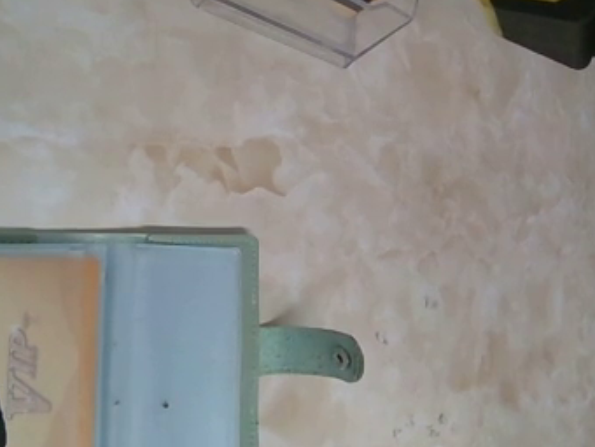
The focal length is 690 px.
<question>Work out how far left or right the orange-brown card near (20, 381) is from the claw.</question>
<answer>left 10.3 cm</answer>
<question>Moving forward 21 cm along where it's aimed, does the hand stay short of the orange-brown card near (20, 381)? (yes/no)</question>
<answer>no</answer>
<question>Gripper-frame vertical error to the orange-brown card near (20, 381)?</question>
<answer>down 9.0 cm</answer>
